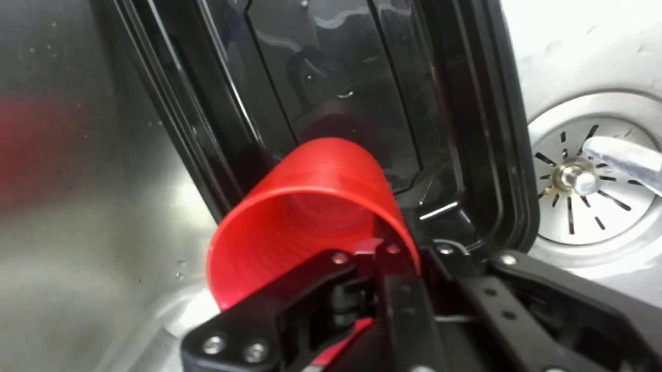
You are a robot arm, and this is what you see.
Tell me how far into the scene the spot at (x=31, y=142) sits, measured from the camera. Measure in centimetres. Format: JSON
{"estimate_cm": 15.3}

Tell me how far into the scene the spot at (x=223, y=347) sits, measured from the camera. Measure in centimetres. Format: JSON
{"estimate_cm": 8.3}

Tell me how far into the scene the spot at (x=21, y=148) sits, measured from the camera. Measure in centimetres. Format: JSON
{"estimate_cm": 14.9}

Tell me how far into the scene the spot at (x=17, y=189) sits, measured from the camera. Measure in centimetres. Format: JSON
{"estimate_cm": 14.9}

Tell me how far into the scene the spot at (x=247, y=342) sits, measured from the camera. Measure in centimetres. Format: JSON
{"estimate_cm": 8.6}

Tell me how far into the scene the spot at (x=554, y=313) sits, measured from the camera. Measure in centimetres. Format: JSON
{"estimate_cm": 10.9}

